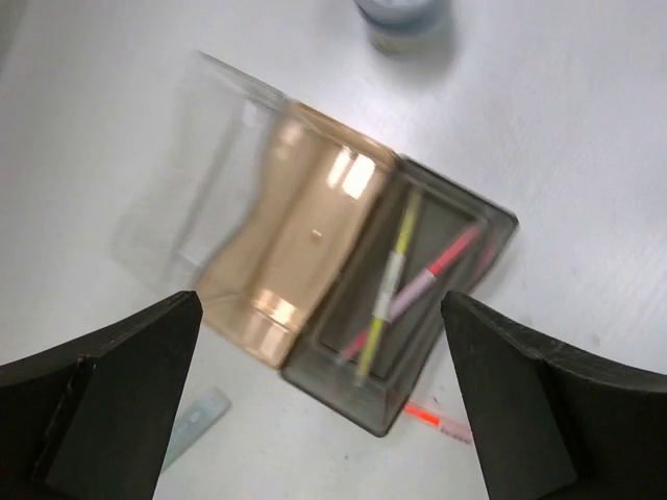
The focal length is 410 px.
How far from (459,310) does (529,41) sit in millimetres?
237

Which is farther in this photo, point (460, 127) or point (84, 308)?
point (84, 308)

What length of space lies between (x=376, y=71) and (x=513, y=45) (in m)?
0.096

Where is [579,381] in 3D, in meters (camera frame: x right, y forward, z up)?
(0.042, 0.069, -0.022)

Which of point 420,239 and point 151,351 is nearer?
point 151,351

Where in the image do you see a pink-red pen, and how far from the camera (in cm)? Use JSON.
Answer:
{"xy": [443, 266], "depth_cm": 29.3}

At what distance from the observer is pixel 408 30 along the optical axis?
0.856 feet

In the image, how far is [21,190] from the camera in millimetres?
398

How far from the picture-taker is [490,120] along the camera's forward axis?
0.941ft

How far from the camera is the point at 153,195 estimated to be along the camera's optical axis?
0.359 m

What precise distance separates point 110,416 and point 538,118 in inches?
11.72

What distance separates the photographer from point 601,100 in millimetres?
269

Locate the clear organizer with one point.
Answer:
(302, 224)

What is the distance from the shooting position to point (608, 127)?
269 millimetres

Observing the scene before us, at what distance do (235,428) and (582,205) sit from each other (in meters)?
0.324

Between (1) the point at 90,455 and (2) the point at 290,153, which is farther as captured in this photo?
(2) the point at 290,153

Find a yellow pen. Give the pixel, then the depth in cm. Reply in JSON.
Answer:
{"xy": [391, 276], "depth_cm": 30.0}

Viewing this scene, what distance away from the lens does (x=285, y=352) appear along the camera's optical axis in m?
0.281

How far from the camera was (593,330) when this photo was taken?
27.8cm

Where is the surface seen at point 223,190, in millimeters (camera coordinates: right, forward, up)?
(-95, 341, 55)
